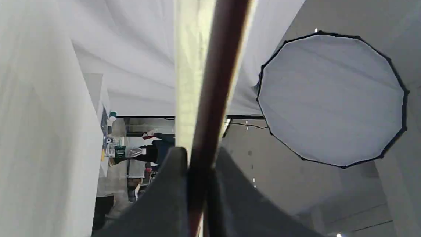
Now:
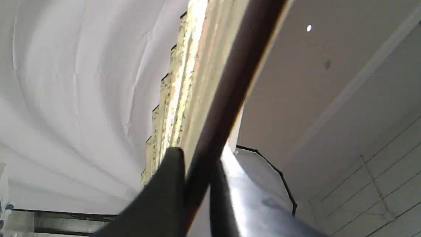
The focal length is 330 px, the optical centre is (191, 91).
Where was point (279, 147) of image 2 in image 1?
[373, 34]
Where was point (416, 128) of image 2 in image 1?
out of view
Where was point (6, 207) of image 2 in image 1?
[110, 114]
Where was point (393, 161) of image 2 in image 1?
out of view
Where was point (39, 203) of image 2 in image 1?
[136, 109]
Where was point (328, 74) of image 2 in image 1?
out of view
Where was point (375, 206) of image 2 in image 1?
out of view
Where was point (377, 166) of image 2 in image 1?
out of view
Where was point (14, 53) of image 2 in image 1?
out of view
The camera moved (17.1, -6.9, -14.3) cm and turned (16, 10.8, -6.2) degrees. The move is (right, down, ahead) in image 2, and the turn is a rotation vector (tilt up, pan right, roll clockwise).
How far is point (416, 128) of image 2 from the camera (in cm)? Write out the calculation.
Same point in image 1: out of view, so can't triangulate
Estimated depth ≈ 353.0 cm
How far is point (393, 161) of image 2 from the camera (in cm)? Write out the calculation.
Same point in image 1: out of view, so can't triangulate
Estimated depth ≈ 367.5 cm
